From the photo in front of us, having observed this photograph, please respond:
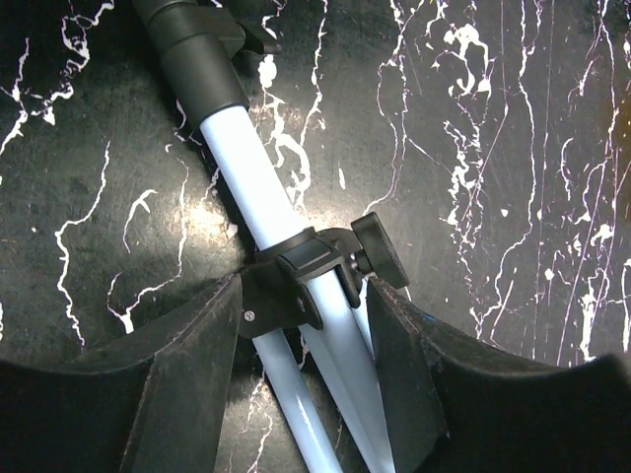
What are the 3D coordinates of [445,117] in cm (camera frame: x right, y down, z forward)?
(7.5, -6.7, 21.1)

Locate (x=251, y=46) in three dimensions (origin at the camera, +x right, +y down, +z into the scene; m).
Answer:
(-0.025, -0.087, 0.173)

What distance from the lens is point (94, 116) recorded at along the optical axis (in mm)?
156

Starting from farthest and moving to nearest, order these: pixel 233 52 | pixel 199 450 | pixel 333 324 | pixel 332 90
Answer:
pixel 332 90 → pixel 233 52 → pixel 333 324 → pixel 199 450

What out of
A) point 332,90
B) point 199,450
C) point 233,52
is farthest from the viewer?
point 332,90

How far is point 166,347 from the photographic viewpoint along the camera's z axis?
79 millimetres

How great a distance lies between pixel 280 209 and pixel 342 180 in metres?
0.053

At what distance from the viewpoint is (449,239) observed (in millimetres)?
208

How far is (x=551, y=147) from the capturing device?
0.235 m

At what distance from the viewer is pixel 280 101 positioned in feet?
0.596

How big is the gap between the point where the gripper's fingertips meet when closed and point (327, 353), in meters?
0.026

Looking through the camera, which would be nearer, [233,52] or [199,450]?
[199,450]

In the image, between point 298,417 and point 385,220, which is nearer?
point 298,417

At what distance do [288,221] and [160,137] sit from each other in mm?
68

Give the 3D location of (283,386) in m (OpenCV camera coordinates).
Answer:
(-0.011, 0.063, 0.166)

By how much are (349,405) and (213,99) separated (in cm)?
12.6

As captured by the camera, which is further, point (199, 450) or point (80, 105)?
point (80, 105)

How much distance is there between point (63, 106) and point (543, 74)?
0.262 m

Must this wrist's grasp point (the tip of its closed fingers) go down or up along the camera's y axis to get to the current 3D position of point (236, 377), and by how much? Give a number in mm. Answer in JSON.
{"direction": "down", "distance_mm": 42}

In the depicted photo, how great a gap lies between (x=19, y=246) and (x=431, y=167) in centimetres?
19.1

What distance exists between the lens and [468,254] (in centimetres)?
21.1

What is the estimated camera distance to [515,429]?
51 mm

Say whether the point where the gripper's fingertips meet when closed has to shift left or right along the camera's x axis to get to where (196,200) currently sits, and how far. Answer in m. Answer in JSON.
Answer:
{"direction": "left", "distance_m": 0.046}

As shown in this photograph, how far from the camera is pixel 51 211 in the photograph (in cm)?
15.0

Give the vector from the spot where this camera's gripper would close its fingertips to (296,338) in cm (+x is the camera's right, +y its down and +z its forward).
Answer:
(-0.4, 2.7, 2.9)

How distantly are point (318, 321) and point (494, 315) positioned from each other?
128 mm

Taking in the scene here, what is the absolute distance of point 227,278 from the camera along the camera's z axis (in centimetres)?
13.9
